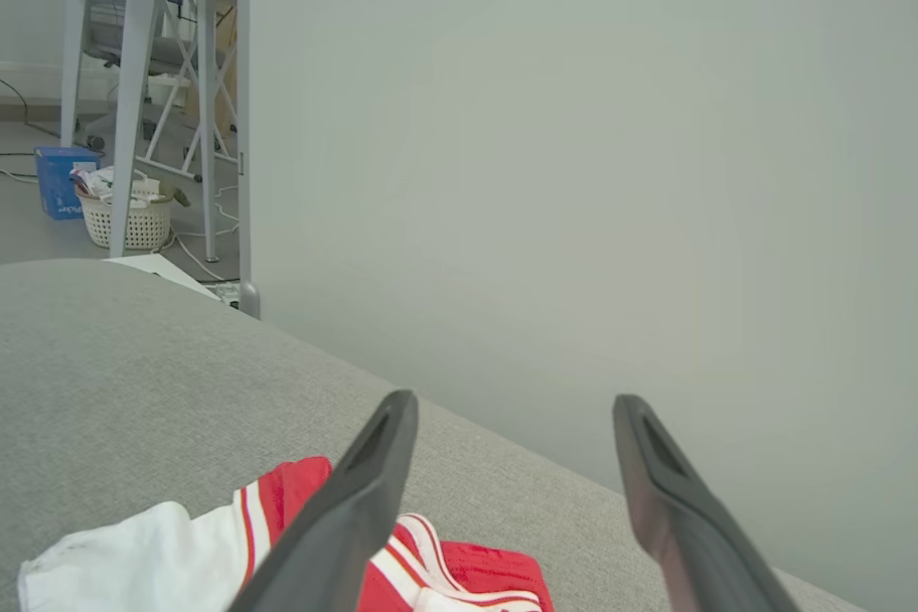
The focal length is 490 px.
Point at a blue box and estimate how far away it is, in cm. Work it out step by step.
Pixel: (56, 159)
Endpoints: (66, 148), (66, 218)
Apparent span = 218 − 148 = 70 px
True span ≈ 20.6 cm
Distance from the camera = focal length × true span ÷ apparent span = 490 × 20.6 ÷ 70 = 144.2 cm
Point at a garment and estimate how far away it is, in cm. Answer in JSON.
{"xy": [128, 590], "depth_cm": 23.2}
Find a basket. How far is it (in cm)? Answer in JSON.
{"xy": [150, 219], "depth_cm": 136.3}
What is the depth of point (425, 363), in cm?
71.4
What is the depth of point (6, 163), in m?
1.749
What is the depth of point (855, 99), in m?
0.391
